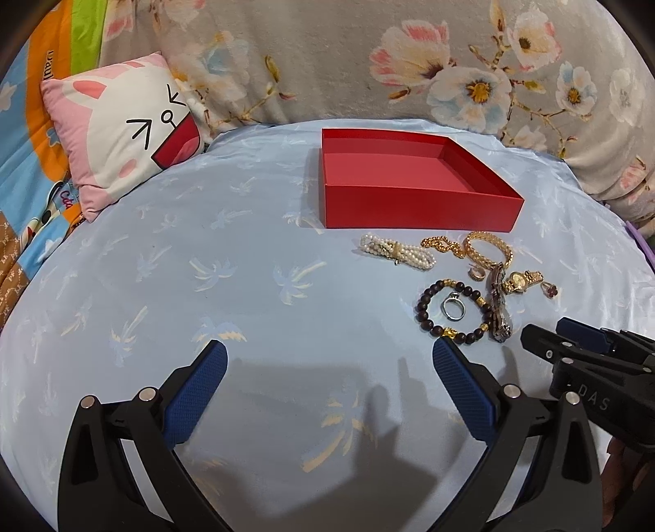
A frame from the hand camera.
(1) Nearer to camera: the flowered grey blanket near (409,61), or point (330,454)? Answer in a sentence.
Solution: Point (330,454) is the nearer one.
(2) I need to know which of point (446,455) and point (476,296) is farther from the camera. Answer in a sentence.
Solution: Point (476,296), it's more distant.
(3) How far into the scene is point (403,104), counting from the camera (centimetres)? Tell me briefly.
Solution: Close to 47.9 cm.
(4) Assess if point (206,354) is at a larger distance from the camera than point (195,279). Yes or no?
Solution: No
